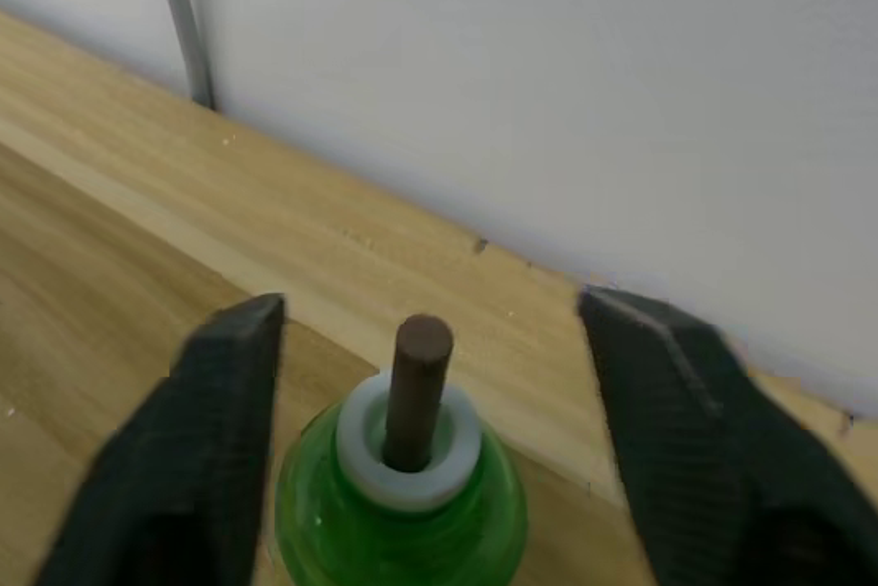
Where in the image do you see a thin brown wick, and how far from the camera (in m)?
(421, 387), 0.09 meters
How far does the green liquid bottle lie from the point of view of this shot? A rough figure will do.
About 0.09 meters
